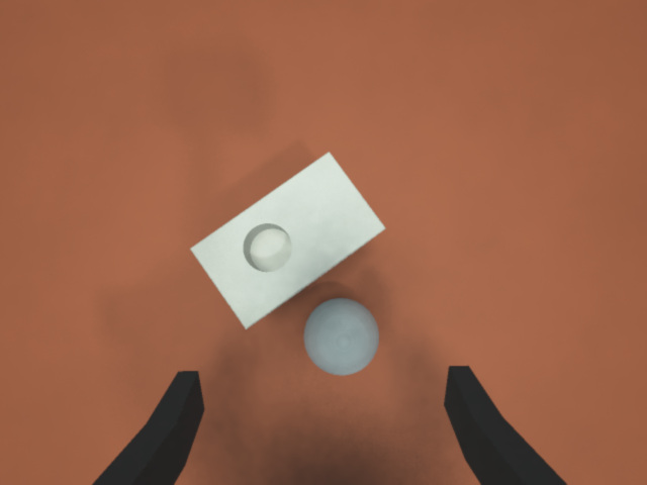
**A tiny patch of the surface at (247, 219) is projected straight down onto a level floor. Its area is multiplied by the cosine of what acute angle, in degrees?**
0°

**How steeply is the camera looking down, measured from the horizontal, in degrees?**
84°

